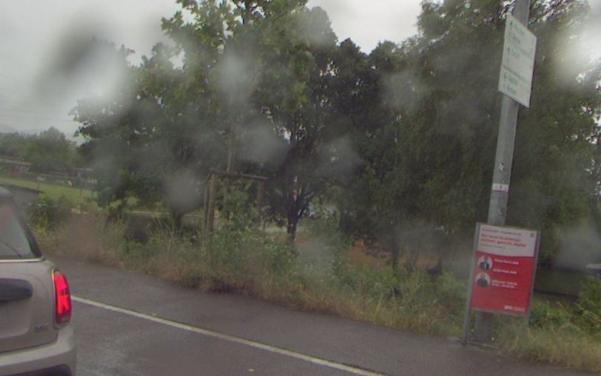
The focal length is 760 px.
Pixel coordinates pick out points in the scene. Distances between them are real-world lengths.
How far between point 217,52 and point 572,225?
4323 cm

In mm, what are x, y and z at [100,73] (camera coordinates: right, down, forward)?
(-11659, -6412, 44144)

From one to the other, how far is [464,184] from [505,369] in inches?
1123

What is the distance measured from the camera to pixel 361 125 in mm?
40019

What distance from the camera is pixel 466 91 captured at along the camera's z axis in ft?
107

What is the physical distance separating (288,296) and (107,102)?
36985 millimetres

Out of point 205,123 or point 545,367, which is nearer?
point 545,367

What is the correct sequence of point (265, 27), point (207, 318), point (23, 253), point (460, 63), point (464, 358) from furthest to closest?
point (460, 63)
point (265, 27)
point (207, 318)
point (464, 358)
point (23, 253)

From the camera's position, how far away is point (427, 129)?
3312cm

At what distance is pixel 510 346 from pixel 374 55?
3341 centimetres

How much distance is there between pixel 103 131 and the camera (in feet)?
138

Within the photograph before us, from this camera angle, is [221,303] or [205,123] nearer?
[221,303]

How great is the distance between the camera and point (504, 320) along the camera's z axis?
8174 millimetres

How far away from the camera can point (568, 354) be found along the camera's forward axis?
25.0 ft

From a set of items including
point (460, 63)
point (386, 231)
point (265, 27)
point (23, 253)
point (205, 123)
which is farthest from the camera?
point (205, 123)

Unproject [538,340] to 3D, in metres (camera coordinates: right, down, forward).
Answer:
(2.38, 1.48, 7.71)

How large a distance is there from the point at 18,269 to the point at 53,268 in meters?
0.17

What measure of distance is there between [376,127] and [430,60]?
6.92m

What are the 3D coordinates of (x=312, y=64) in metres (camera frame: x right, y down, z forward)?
(0.16, -1.67, 10.72)

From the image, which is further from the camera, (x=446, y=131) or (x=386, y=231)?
(x=386, y=231)

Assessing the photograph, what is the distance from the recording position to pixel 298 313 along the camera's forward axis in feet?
28.5

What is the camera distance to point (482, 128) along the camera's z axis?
3389 centimetres

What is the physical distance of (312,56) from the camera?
10642mm
